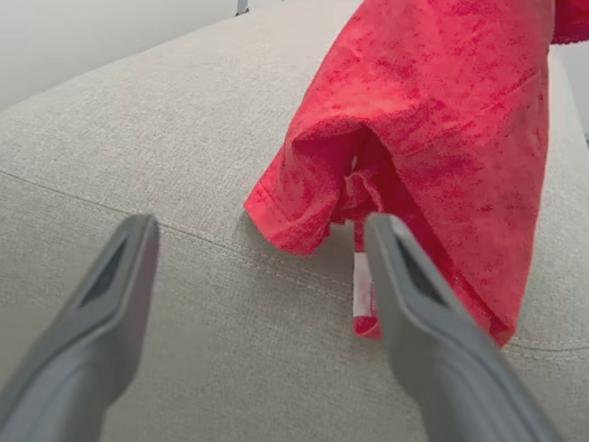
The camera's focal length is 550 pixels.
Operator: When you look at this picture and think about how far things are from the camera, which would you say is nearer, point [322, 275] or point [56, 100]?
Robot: Point [322, 275]
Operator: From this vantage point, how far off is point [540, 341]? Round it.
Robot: About 32 cm
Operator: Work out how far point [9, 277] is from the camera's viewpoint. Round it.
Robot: About 40 cm
